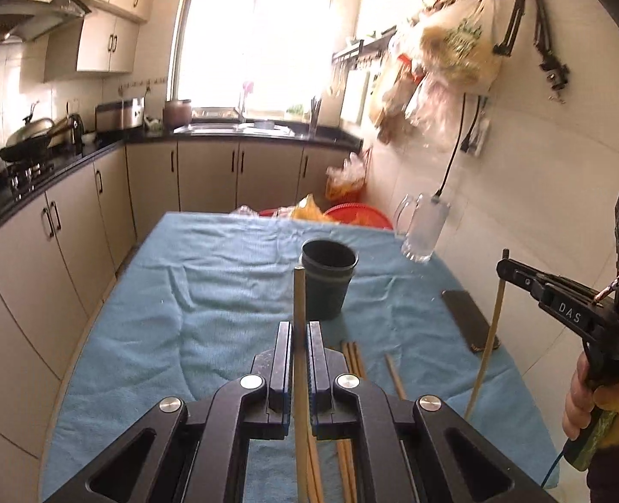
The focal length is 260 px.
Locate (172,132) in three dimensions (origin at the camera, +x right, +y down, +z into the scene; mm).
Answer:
(-810, -721, 1311)

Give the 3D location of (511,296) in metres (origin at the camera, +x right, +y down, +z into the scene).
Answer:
(0.490, 0.103, 0.493)

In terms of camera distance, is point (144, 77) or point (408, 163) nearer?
point (408, 163)

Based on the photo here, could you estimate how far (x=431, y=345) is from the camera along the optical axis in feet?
1.249

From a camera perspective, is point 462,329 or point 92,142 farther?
point 92,142

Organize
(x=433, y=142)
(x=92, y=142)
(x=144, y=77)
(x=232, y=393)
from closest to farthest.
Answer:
1. (x=232, y=393)
2. (x=433, y=142)
3. (x=92, y=142)
4. (x=144, y=77)

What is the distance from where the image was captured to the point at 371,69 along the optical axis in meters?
1.243

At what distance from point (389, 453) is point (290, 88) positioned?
7.097 ft

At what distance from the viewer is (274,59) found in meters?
1.612

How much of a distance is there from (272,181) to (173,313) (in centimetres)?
128.2

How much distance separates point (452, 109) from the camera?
64.1cm

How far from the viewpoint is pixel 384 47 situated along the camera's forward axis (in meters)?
1.027

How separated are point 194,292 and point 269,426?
36.8 centimetres

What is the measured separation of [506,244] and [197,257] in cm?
70.4

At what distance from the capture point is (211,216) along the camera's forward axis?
0.615 m

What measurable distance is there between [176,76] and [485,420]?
2.404 m

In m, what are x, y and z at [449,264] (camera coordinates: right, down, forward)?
(0.439, 0.038, 0.744)

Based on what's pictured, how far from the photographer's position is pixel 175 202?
1483 mm

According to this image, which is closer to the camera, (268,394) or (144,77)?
(268,394)

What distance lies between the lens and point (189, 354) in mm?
295

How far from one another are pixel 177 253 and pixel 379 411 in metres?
0.489

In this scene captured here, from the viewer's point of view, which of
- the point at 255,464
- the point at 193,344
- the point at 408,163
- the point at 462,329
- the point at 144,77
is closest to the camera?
the point at 255,464

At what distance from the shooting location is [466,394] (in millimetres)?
299
